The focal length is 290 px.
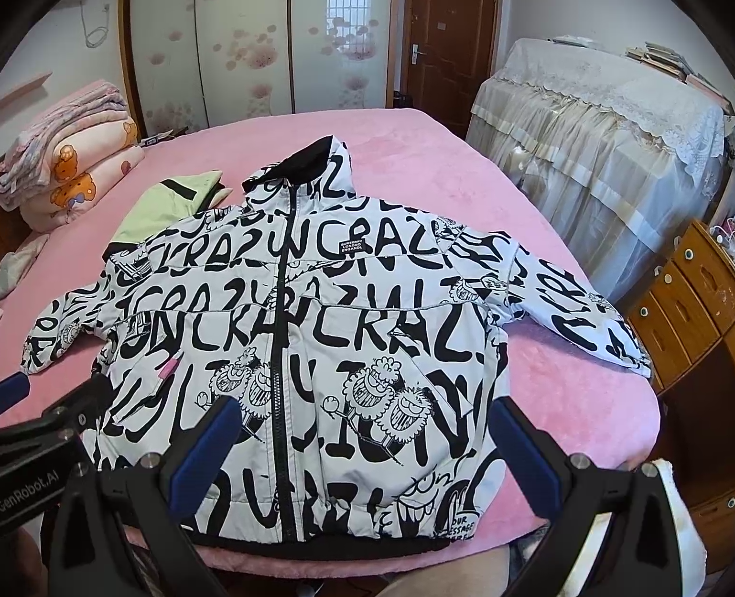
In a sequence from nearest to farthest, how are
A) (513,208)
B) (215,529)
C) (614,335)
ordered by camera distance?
1. (215,529)
2. (614,335)
3. (513,208)

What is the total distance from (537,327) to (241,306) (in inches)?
16.92

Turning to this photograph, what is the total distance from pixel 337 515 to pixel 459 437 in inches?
5.78

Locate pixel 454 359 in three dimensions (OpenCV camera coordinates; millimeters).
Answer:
(105, 73, 337)

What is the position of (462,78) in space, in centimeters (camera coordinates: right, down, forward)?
(92.0, -215.7, 214.1)

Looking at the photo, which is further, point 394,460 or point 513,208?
point 513,208

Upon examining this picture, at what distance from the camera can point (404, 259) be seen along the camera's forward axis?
458 millimetres

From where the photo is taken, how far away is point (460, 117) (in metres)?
2.460

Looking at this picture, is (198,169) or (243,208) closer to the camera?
(243,208)

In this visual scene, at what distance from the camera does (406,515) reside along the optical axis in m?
0.215

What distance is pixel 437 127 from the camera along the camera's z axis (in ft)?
3.542

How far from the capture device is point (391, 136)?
3.110ft

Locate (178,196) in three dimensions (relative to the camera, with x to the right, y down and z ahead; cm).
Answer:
(-48.1, -26.7, 60.1)

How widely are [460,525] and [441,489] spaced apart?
0.046 metres

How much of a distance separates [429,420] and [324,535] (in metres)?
0.163

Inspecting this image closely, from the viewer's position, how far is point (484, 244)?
47.3 centimetres

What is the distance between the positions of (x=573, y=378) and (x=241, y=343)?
44.7 cm

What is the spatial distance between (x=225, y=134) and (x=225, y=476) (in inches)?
56.14

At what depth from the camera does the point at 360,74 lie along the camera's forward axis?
167.0cm

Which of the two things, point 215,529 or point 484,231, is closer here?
point 215,529

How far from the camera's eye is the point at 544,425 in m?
0.278

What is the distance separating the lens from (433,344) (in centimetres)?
35.3

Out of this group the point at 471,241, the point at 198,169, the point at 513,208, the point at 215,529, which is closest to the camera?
the point at 215,529
